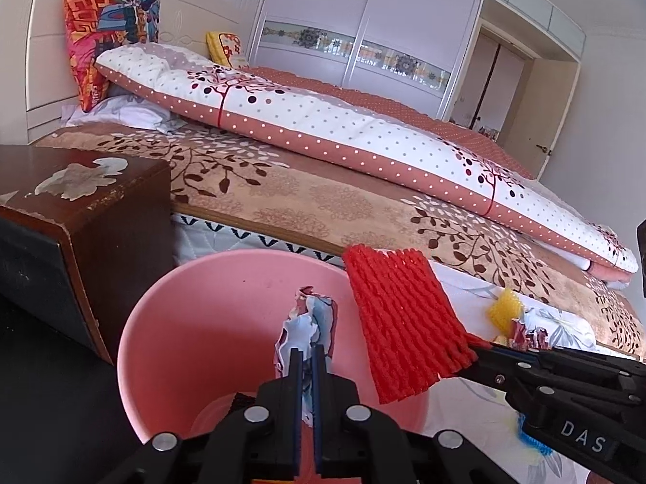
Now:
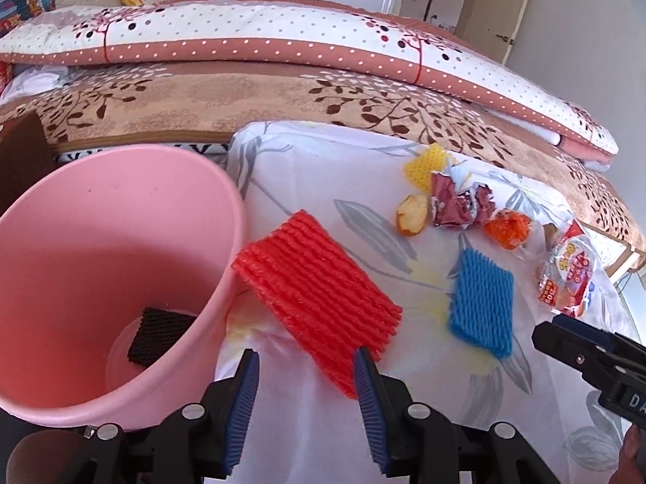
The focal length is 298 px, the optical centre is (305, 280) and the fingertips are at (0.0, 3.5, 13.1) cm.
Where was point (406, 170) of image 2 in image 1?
[489, 312]
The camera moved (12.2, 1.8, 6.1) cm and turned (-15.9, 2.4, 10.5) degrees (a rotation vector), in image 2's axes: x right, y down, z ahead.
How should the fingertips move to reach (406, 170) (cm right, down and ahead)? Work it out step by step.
Match in image 1: (489, 312)
Lens distortion: too large to triangulate
Depth ≈ 28.6 cm
Right of the camera ≈ 10.6 cm
Down from the camera ≈ -11.6 cm
From the fingertips = (right, down, depth) - fingertips = (10.6, -11.6, 28.6) - (0.0, 3.5, 13.1) = (10.6, -15.1, 15.5) cm
Is that point where the fingertips would close? no
